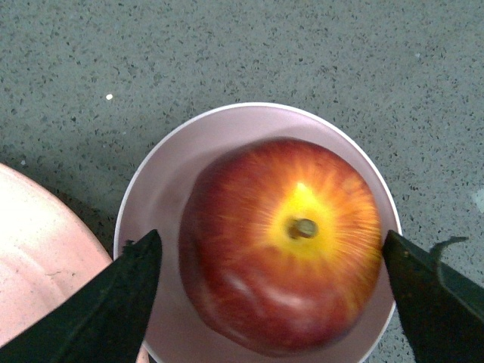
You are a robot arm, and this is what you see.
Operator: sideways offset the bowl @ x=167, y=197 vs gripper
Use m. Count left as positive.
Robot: +0.043
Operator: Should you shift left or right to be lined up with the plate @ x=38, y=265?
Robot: left
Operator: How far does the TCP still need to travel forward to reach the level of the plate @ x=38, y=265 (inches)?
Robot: 0.7
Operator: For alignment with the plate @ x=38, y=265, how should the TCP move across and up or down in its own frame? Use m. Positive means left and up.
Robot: +0.100, -0.030
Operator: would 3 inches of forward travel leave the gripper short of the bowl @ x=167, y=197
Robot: No.
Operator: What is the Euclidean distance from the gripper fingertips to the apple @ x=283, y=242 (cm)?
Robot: 1.0
